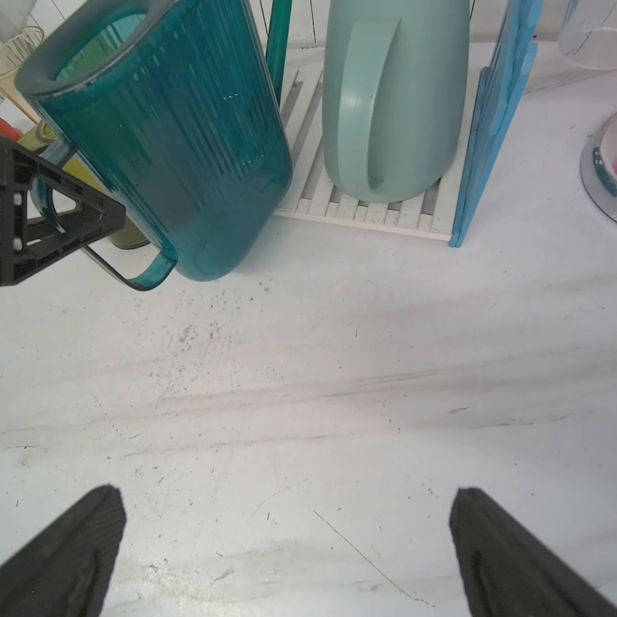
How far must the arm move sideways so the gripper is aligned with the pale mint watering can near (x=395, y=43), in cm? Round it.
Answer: 7 centimeters right
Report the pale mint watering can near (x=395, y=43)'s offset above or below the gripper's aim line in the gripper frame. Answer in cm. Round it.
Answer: 13 centimeters up
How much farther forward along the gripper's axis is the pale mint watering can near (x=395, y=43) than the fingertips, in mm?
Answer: About 214 millimeters
